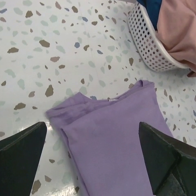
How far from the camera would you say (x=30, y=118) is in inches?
10.91

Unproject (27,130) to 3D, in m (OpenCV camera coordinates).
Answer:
(-0.052, 0.024, 0.118)

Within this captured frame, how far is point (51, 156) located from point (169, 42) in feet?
1.084

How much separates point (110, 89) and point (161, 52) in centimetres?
13.9

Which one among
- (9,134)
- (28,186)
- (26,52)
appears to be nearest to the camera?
(28,186)

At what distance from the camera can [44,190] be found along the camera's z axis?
25.6 cm

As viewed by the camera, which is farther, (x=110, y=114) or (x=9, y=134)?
(x=110, y=114)

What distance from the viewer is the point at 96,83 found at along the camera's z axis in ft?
1.163

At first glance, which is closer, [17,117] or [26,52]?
[17,117]

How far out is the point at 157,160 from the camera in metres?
0.101

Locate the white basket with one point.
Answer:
(146, 44)

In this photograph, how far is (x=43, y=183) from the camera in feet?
0.845

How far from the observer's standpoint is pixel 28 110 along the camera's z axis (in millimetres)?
279

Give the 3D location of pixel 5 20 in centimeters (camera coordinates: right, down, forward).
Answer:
(-17.8, -14.9, 30.6)

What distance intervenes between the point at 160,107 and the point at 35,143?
0.365m

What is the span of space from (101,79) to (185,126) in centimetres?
28.0

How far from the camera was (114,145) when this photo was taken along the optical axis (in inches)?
12.92

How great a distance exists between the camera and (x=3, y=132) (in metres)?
0.254
